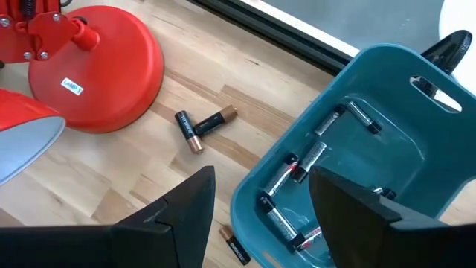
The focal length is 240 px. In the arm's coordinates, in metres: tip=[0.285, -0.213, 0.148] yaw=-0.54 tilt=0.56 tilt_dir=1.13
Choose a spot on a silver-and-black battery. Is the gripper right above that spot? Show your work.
Silver-and-black battery: at (288, 167)
Spot straight below the gripper: (260, 180)
Gap right in the picture ≈ 0.030 m
Gap up in the picture ≈ 0.014 m
Picture right, in the arm's axes = (cos(yaw), sin(yaw)) = (cos(-0.54), sin(-0.54)) = (0.858, -0.514)
Picture up, in the arm's axes = (-sin(yaw), cos(yaw)) = (0.514, 0.858)
Move = gap right · picture right + gap up · picture up = 0.030 · (0.858, -0.514) + 0.014 · (0.514, 0.858) = (0.033, -0.003) m
New position = tip + move = (0.285, -0.213) + (0.033, -0.003) = (0.318, -0.216) m
Length of the move = √(0.033² + (-0.003)²) = 0.033 m
Lined up (within 0.02 m)? 0.033 ≥ 0.02, so no
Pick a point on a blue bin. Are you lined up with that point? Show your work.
Blue bin: at (413, 159)
Spot straight below the gripper: (260, 180)
Gap right in the picture ≈ 0.167 m
Gap up in the picture ≈ 0.022 m
Picture right, in the arm's axes = (cos(yaw), sin(yaw)) = (cos(-0.54), sin(-0.54)) = (0.858, -0.514)
Picture up, in the arm's axes = (-sin(yaw), cos(yaw)) = (0.514, 0.858)
Move = gap right · picture right + gap up · picture up = 0.167 · (0.858, -0.514) + 0.022 · (0.514, 0.858) = (0.155, -0.067) m
New position = tip + move = (0.285, -0.213) + (0.155, -0.067) = (0.440, -0.280) m
Length of the move = √(0.155² + (-0.067)²) = 0.169 m
Lined up (within 0.02 m)? 0.169 ≥ 0.02, so no
